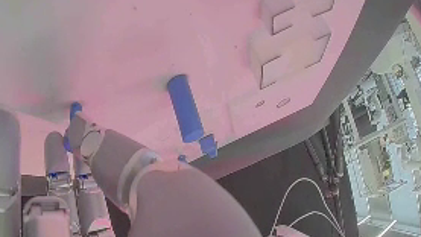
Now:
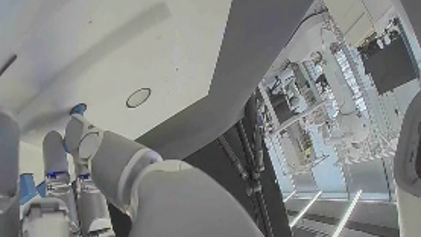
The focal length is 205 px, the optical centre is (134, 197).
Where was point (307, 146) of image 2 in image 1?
[386, 167]
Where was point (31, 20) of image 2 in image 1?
[286, 71]
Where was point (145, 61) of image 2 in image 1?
[293, 85]
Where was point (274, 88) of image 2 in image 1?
[356, 99]
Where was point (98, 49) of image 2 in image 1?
[283, 78]
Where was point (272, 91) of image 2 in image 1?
[354, 102]
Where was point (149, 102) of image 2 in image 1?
[284, 105]
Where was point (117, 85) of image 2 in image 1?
[279, 94]
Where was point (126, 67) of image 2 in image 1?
[286, 87]
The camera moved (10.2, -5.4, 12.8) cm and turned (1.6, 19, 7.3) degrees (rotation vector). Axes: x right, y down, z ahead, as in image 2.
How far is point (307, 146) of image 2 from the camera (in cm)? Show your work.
Match in image 1: (386, 167)
Lens distortion: too large to triangulate
Depth ≈ 274.4 cm
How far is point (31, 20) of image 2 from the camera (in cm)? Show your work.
Match in image 1: (286, 71)
Lens distortion: too large to triangulate
Depth ≈ 5.1 cm
